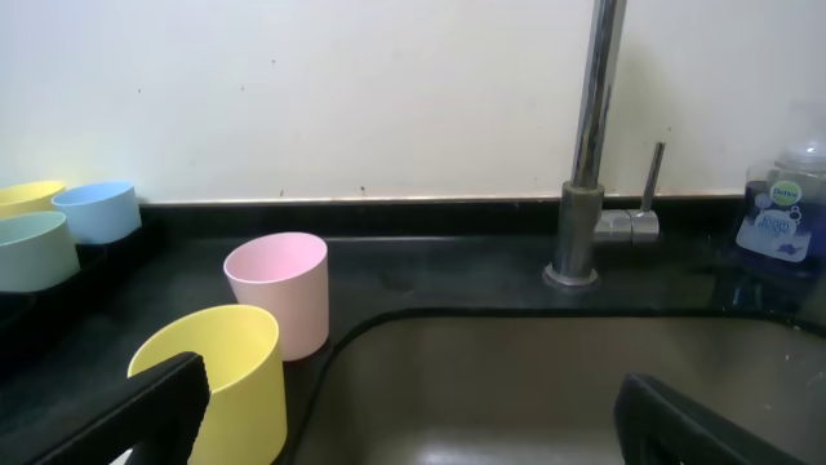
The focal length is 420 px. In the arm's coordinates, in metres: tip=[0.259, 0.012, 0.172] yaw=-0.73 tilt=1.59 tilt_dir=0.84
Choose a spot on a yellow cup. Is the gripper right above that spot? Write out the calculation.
Yellow cup: at (227, 333)
Spot straight below the gripper: below the image
Offset right in the image: about -0.130 m
Offset up in the image: about 0.142 m
Image right, in the arm's axes = (cos(yaw), sin(yaw)) = (cos(-0.73), sin(-0.73)) = (0.745, -0.667)
Image up, in the arm's axes = (-sin(yaw), cos(yaw)) = (0.667, 0.745)
Move = offset right * image right + offset up * image up = -0.130 * (0.745, -0.667) + 0.142 * (0.667, 0.745) = (-0.002, 0.193) m
Target = tip + move = (0.259, 0.012) + (-0.002, 0.193) = (0.257, 0.205) m
Length of the move = sqrt((-0.002)^2 + 0.193^2) = 0.193 m
Lined up (within 0.02 m)? 0.193 >= 0.02, so no
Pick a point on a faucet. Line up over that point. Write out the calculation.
Faucet: at (589, 225)
Spot straight below the gripper: below the image
Offset right in the image: about 0.154 m
Offset up in the image: about 0.290 m
Image right, in the arm's axes = (cos(yaw), sin(yaw)) = (cos(-0.73), sin(-0.73)) = (0.745, -0.667)
Image up, in the arm's axes = (-sin(yaw), cos(yaw)) = (0.667, 0.745)
Move = offset right * image right + offset up * image up = 0.154 * (0.745, -0.667) + 0.290 * (0.667, 0.745) = (0.308, 0.113) m
Target = tip + move = (0.259, 0.012) + (0.308, 0.113) = (0.567, 0.125) m
Length of the move = sqrt(0.308^2 + 0.113^2) = 0.328 m
Lined up before the move (within 0.02 m)? 0.328 >= 0.02, so no
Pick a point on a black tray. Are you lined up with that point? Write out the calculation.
Black tray: at (41, 314)
Spot straight below the gripper: below the image
Offset right in the image: about -0.333 m
Offset up in the image: about 0.215 m
Image right, in the arm's axes = (cos(yaw), sin(yaw)) = (cos(-0.73), sin(-0.73)) = (0.745, -0.667)
Image up, in the arm's axes = (-sin(yaw), cos(yaw)) = (0.667, 0.745)
Move = offset right * image right + offset up * image up = -0.333 * (0.745, -0.667) + 0.215 * (0.667, 0.745) = (-0.105, 0.382) m
Target = tip + move = (0.259, 0.012) + (-0.105, 0.382) = (0.154, 0.394) m
Length of the move = sqrt((-0.105)^2 + 0.382^2) = 0.396 m
Lined up (within 0.02 m)? 0.396 >= 0.02, so no
